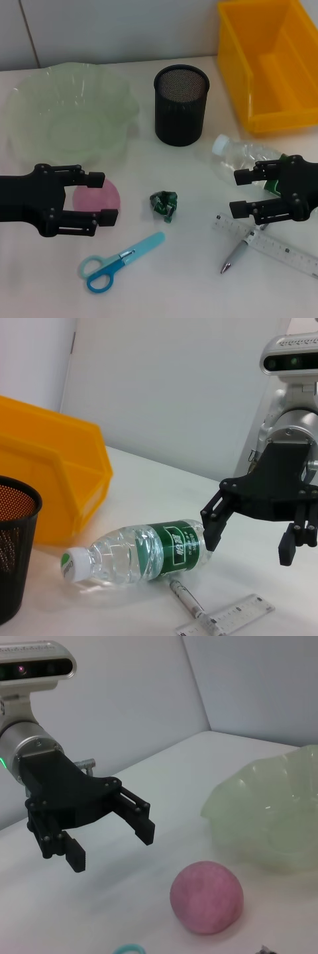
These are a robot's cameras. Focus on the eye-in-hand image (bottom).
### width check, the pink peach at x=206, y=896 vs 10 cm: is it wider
no

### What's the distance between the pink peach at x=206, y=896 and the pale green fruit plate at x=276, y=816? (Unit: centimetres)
around 19.1 cm

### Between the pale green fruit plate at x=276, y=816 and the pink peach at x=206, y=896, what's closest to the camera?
the pink peach

